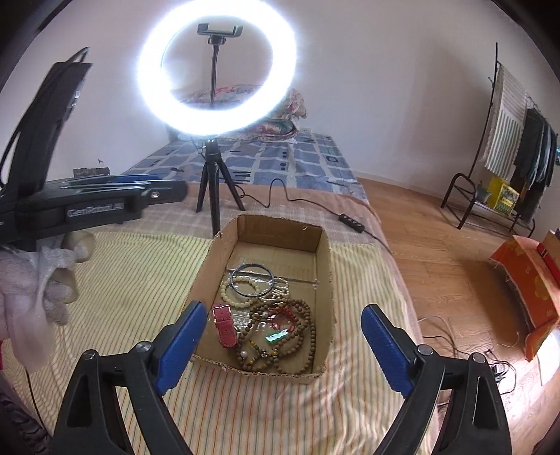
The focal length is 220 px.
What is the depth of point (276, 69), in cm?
25.8
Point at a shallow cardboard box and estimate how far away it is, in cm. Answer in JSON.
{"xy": [280, 224], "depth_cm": 38.8}
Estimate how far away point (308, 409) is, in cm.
20.2
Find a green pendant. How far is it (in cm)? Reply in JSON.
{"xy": [277, 337], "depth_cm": 27.0}
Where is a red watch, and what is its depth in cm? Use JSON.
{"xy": [224, 326], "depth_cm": 22.4}
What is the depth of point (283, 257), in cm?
39.4
